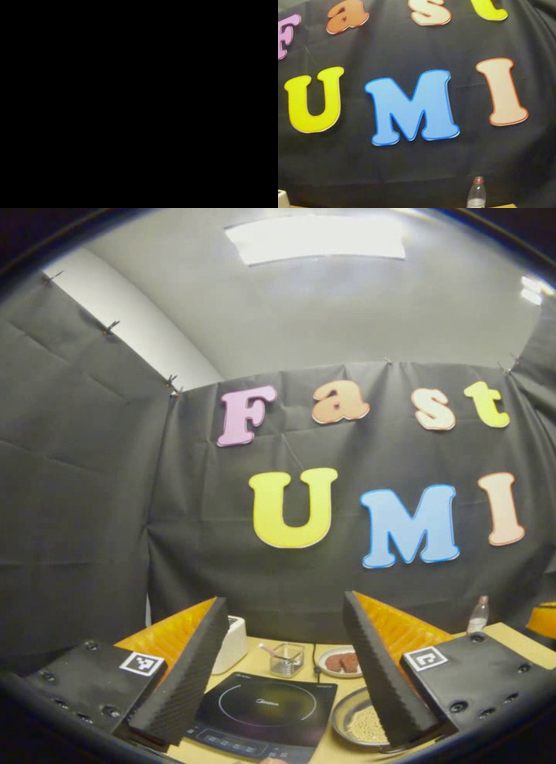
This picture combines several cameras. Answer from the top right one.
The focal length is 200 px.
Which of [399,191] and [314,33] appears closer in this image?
[399,191]

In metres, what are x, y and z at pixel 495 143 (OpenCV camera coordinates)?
(0.326, 0.161, 0.747)

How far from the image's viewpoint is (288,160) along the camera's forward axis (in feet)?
2.531

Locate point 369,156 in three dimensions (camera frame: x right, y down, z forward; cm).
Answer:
(-19.0, 24.5, 76.6)

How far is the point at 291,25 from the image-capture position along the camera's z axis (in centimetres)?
92.4

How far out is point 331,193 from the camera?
74.4cm

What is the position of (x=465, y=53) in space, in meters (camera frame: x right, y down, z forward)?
(0.222, -0.254, 0.835)

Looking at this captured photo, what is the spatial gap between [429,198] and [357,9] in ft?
3.621

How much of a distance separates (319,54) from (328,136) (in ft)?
1.549

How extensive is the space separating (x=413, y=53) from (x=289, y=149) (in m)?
0.781

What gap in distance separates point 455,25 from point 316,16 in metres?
0.756

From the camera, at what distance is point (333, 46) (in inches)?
34.72

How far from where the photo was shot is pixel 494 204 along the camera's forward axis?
70.1cm

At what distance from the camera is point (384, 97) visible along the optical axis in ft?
2.627

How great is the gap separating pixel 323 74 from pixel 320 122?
25.8cm

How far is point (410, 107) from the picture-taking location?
2.587ft

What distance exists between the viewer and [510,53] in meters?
0.819

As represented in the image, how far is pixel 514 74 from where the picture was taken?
2.615 ft

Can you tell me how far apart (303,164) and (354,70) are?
559mm
